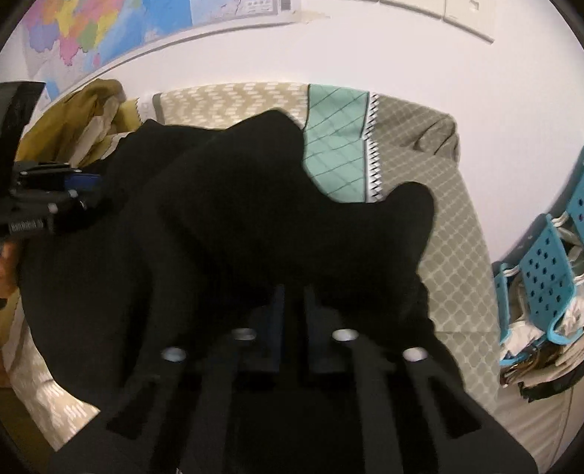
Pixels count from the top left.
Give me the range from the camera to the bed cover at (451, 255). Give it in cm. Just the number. 15.3
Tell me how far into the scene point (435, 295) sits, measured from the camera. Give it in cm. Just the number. 13.4
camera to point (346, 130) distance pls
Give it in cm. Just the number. 29.0
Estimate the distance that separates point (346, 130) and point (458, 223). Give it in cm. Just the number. 19.4
